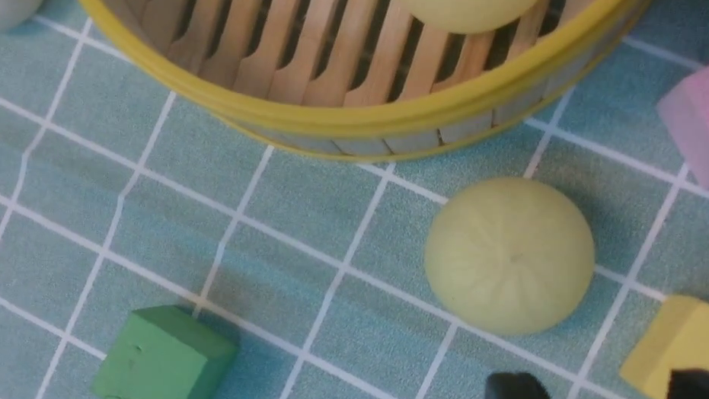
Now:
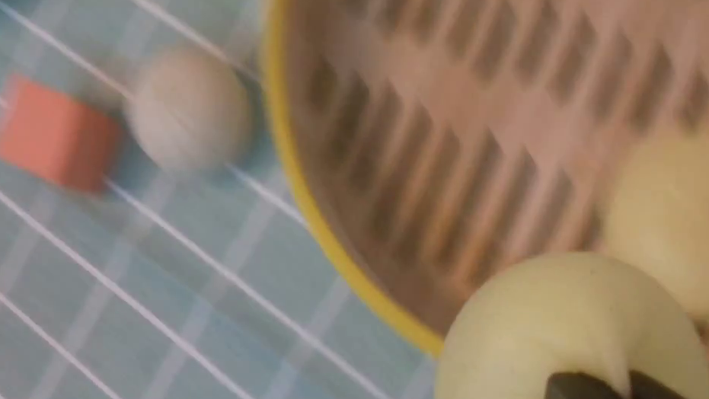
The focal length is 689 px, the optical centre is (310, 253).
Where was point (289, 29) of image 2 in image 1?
out of view
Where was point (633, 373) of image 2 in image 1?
on the gripper
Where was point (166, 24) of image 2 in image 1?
out of view
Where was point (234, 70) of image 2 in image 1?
out of view
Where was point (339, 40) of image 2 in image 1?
out of view
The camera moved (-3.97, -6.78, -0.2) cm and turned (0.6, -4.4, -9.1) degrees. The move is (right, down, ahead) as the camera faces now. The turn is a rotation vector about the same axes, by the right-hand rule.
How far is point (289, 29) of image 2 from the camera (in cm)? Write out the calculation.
Same point in image 1: out of view, so can't triangulate
Depth by eye ≈ 25.2 cm
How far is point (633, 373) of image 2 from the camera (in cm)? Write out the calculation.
Same point in image 1: it moves with the camera, so can't triangulate
Depth by eye ≈ 11.4 cm
